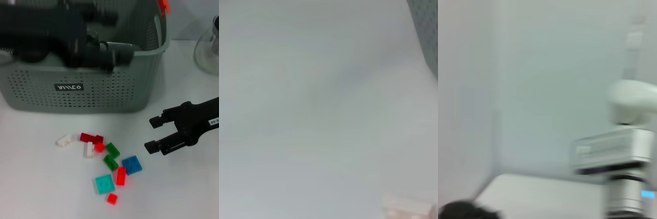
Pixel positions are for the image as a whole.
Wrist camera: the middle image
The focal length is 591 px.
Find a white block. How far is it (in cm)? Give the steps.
Pixel: (410, 213)
Endpoints: (383, 210), (437, 218)
Apparent span = sqrt((437 - 383)^2 + (218 - 210)^2) = 55 px
Real span ≈ 3.4 cm
Distance from the camera = focal length * real span / apparent span = 591 * 3.4 / 55 = 36.5 cm
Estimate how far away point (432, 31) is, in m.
0.393
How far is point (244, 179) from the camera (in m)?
0.459
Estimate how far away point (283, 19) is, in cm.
62.3
